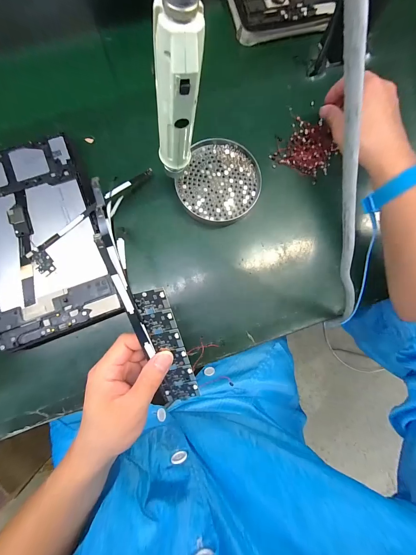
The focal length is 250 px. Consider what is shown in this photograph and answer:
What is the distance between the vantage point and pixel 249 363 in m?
0.477

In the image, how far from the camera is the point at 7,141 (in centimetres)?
32.7

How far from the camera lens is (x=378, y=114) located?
267 mm

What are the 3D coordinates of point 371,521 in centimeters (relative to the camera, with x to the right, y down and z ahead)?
(11.7, 17.5, 17.6)

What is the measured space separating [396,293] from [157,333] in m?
0.282

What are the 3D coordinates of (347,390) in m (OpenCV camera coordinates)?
(0.575, 0.467, 1.015)

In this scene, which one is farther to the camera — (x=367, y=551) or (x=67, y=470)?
(x=67, y=470)

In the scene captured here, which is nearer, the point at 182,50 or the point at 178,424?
the point at 182,50

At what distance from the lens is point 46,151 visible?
1.028 feet

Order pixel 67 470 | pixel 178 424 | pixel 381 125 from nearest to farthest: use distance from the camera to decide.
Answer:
pixel 67 470
pixel 381 125
pixel 178 424

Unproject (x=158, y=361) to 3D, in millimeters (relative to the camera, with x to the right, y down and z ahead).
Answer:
(-46, 79, 231)

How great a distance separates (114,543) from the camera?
207 millimetres

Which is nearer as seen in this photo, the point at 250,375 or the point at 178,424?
the point at 178,424

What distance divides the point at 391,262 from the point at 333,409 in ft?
3.223

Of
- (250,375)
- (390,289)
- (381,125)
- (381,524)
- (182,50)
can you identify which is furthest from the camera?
(250,375)

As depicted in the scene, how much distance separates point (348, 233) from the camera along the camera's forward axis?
19.5 centimetres

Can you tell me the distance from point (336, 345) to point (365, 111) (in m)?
0.990

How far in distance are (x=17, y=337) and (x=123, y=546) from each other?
0.757 ft

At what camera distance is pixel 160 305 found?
8.63 inches

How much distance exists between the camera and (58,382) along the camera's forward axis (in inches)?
12.55

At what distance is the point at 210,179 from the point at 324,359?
1019mm

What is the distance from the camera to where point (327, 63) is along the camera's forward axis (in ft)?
1.226

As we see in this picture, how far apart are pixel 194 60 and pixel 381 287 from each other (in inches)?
13.01
